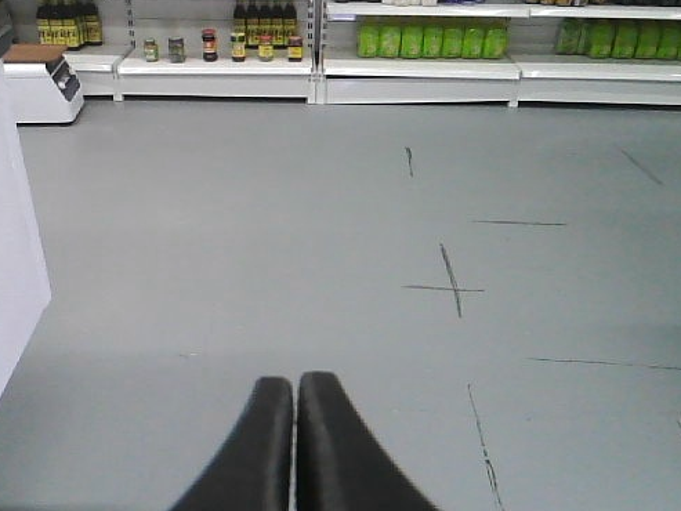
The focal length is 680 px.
What's the depth to the point at 254,173, in feet? 8.7
From where this photo was taken, how far away is the point at 658,36, in feet? 10.8
distance the point at 285,321 and the point at 672,24
Use feet. 8.3
Depth of the point at 131,184 from the viewer, in feet? 8.2
Camera-to-point at 672,24 range, in feet? 10.7
What's the depth to the point at 108,138, in feet? 9.3
which is deeper the point at 670,141 or the point at 285,321 point at 670,141
